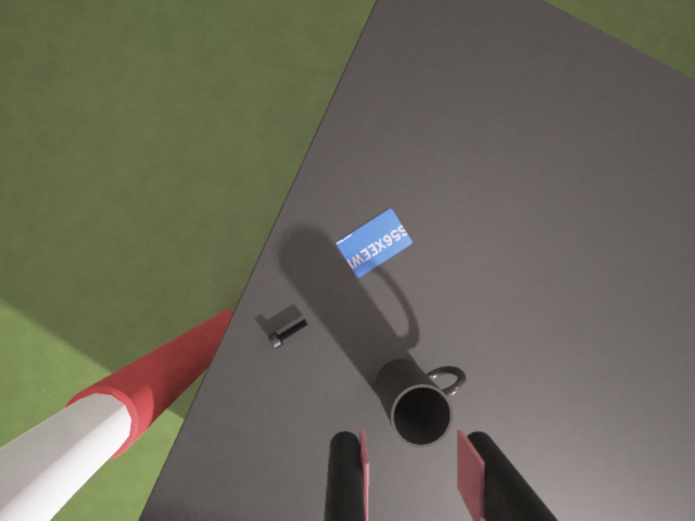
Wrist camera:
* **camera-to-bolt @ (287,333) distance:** 51cm
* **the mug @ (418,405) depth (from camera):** 52cm
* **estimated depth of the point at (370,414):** 53cm
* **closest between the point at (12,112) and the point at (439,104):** the point at (439,104)
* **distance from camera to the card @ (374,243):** 53cm
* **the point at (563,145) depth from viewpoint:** 55cm
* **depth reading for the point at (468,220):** 54cm
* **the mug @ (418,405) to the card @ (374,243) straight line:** 22cm
